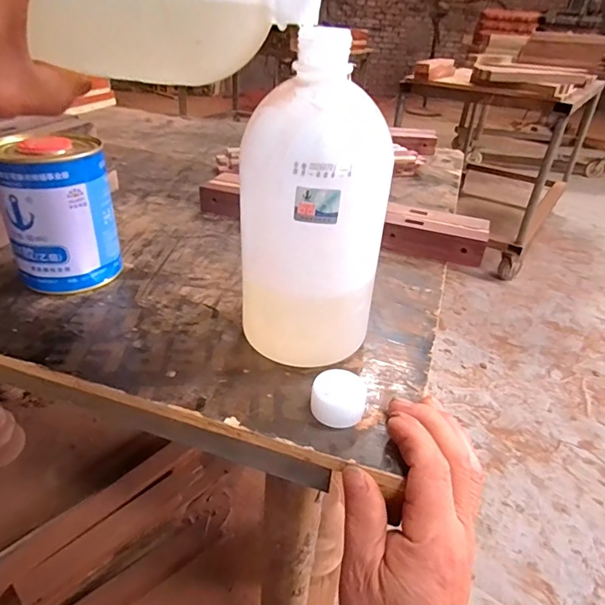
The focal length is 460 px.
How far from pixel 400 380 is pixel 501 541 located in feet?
2.841

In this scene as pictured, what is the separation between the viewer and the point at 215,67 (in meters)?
0.249

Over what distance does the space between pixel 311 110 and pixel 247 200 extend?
2.56 inches

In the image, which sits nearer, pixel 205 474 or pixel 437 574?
pixel 437 574

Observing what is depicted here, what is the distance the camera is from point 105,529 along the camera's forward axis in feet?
2.116

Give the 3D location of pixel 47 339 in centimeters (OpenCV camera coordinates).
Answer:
(-18.7, 2.7, 33.5)

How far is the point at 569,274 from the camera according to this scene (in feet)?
6.363

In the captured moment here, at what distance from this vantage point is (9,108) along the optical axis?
8.93 inches

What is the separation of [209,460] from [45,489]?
0.288 metres

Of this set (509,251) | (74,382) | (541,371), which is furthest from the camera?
(509,251)

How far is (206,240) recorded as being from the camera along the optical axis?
0.483 m

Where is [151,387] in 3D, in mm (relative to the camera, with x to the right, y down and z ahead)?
(-98, 55, 297)

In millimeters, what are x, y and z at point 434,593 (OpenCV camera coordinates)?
(65, 144, 225)

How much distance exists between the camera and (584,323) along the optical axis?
1625 millimetres

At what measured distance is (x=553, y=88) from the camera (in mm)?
1452

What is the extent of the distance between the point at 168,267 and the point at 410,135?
54.7 cm

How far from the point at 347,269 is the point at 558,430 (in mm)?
1197

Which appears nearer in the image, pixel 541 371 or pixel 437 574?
pixel 437 574

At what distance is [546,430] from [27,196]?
1295mm

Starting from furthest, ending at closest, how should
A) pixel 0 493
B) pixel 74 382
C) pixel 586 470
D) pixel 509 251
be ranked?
pixel 509 251, pixel 586 470, pixel 0 493, pixel 74 382

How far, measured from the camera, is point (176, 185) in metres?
0.624

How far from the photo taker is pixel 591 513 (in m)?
1.023
